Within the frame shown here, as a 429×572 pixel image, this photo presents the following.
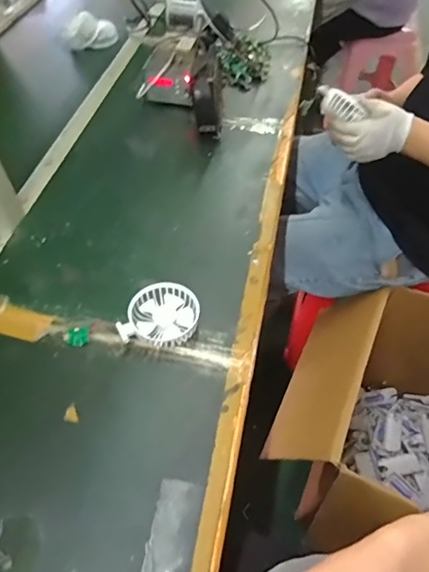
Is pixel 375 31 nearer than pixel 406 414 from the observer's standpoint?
No

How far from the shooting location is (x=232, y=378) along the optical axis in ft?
1.739

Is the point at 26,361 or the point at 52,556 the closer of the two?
the point at 52,556

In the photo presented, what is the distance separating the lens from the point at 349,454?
1.061m

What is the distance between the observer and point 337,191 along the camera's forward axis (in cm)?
90.9

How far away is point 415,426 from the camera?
40.19 inches

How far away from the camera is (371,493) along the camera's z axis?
0.635m

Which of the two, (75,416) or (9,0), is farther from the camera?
(9,0)

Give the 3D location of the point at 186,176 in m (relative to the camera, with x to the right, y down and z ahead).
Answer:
(-0.050, -0.194, 0.769)

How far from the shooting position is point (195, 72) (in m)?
0.762

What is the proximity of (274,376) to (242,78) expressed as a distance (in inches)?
30.49

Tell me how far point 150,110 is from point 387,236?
0.535 m

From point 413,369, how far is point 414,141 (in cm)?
56.1

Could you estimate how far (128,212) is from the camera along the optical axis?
0.716 metres

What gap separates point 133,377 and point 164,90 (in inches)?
23.32

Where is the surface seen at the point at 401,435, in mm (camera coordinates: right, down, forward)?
(454, 361, 1029)

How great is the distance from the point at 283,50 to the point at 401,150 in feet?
1.637

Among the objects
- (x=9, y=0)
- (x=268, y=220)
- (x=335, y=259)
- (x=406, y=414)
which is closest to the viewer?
(x=268, y=220)

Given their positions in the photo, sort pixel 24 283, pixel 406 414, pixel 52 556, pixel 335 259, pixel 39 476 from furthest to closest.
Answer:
pixel 406 414, pixel 335 259, pixel 24 283, pixel 39 476, pixel 52 556

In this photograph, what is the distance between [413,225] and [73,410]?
72.5cm

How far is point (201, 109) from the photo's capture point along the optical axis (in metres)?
0.768

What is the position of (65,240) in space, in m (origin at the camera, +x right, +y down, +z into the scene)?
(-0.229, -0.069, 0.669)

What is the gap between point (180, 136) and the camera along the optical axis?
0.833 metres
